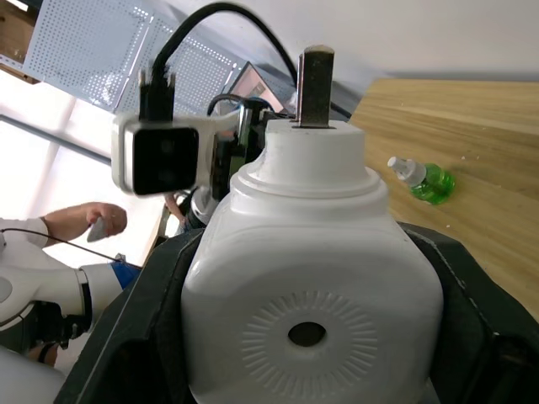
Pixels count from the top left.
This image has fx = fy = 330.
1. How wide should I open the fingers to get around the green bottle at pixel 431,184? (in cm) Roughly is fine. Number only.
4
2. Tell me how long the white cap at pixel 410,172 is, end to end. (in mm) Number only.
42
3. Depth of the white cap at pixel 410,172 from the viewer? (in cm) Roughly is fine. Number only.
38
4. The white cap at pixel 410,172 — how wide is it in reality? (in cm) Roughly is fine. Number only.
3
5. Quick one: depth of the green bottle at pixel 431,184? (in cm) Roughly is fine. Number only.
38
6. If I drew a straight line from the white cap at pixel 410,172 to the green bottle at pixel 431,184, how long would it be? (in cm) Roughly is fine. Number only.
3
